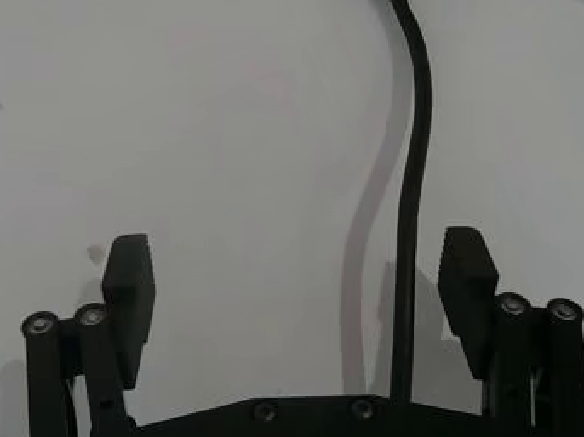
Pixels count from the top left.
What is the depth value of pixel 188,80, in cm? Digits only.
19.9
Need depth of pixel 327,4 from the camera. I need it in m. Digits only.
0.218
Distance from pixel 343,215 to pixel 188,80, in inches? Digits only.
2.5
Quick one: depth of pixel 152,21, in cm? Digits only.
20.9
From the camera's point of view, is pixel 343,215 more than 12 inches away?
nope
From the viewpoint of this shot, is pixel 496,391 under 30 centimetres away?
yep
